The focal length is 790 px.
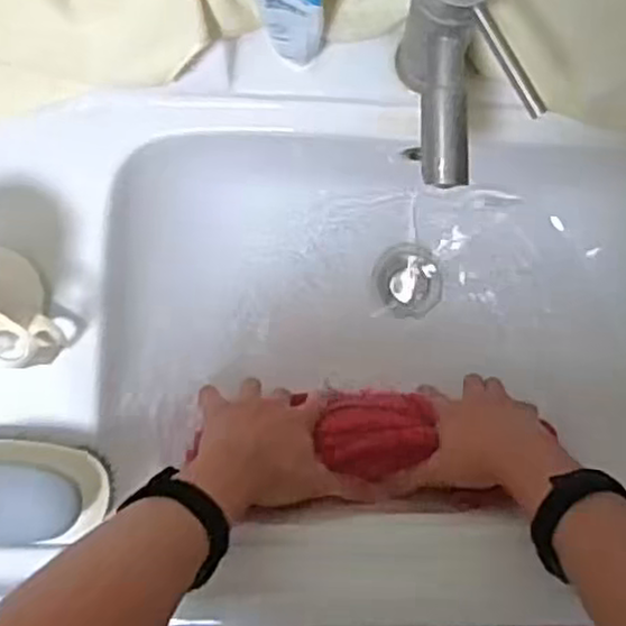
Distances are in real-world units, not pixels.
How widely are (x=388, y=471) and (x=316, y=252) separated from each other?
210 millimetres

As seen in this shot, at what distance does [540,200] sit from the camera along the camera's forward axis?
67.9 cm

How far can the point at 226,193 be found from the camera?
68.6cm

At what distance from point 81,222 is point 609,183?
427 mm

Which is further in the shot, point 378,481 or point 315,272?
point 315,272

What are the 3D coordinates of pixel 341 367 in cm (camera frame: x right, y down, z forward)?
(2.8, 4.8, 72.1)

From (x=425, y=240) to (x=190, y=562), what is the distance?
0.374m

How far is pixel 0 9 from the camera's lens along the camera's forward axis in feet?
1.811

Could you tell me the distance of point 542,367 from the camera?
0.691 m

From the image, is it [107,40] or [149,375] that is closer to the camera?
[107,40]

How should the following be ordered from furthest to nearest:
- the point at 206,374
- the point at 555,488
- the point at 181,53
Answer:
the point at 206,374, the point at 181,53, the point at 555,488

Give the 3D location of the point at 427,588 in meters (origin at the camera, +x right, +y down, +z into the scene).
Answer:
(0.094, 0.220, 0.644)

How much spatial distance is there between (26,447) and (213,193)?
24.4cm

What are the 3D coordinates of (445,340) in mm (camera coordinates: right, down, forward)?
(123, 25, 719)

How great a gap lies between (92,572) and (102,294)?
269 millimetres

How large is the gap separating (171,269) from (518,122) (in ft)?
1.054

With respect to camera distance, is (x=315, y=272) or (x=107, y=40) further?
(x=315, y=272)

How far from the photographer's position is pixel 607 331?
0.661m

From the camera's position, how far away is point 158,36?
0.550m

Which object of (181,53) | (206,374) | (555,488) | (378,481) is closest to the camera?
(555,488)

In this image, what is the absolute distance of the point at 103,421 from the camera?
620 millimetres

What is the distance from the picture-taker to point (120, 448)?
2.084 ft

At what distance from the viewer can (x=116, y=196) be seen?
0.620 metres
